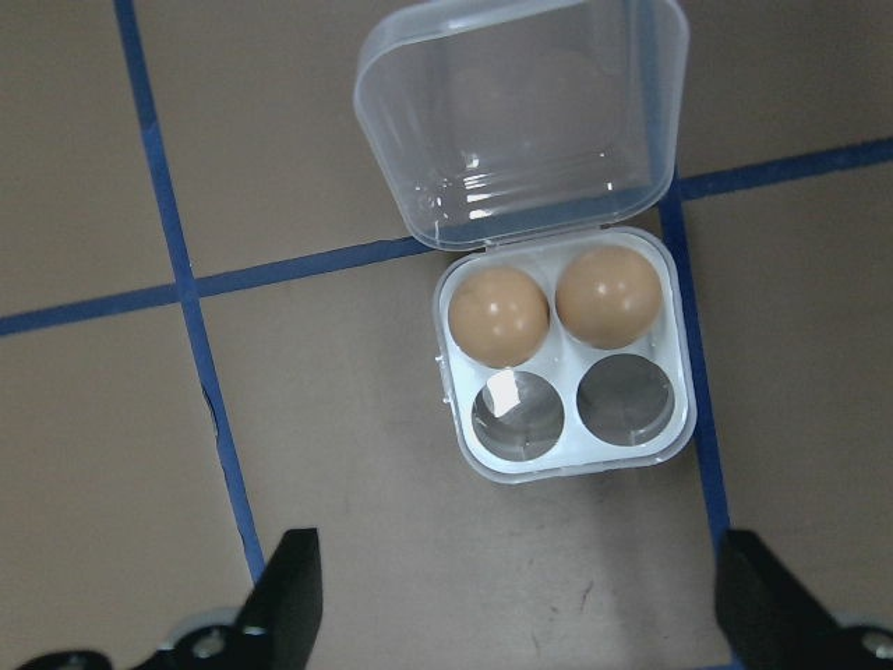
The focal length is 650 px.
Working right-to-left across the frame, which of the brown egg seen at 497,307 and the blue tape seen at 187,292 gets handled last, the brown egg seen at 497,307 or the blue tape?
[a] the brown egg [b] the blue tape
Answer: b
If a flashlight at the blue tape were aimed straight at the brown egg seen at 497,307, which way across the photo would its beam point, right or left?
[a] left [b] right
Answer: b
